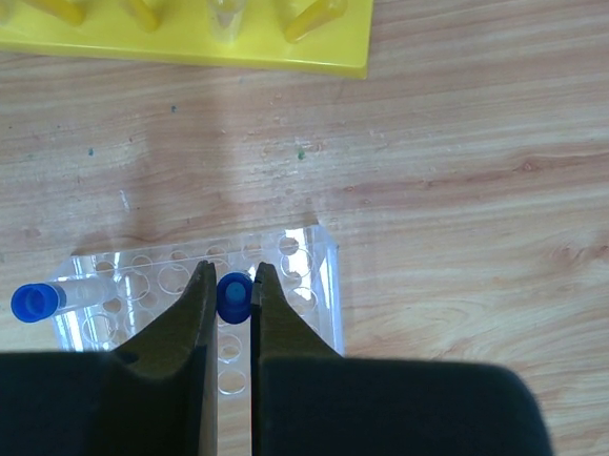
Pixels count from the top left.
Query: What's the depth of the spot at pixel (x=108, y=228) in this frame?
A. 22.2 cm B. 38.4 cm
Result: A. 22.2 cm
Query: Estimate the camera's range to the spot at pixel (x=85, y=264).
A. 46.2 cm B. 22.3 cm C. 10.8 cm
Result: B. 22.3 cm
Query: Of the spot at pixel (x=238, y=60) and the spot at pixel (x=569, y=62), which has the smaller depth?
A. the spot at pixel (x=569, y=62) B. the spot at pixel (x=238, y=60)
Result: B. the spot at pixel (x=238, y=60)
